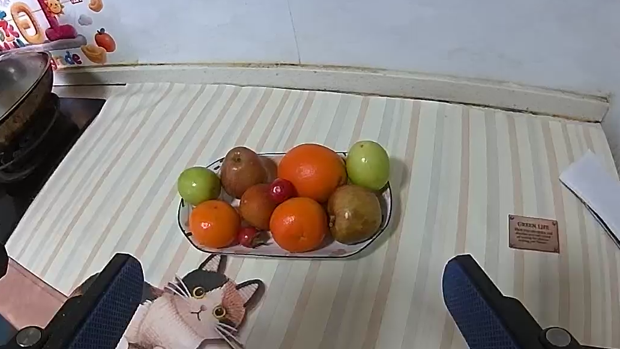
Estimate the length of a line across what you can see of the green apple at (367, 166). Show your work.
Real size ≈ 5.1 cm
Edges: (346, 166), (389, 166)
Size in pixels = 389 − 346 = 43 px
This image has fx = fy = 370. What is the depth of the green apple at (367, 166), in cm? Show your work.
Distance from the camera = focal length × real size / size in pixels = 370 × 5.1 / 43 = 43.9 cm
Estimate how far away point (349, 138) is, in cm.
55.4
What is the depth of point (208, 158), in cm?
57.7
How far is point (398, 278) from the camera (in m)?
0.394
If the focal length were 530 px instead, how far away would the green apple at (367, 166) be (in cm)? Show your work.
Distance from the camera = focal length × real size / size in pixels = 530 × 5.1 / 43 = 62.9 cm
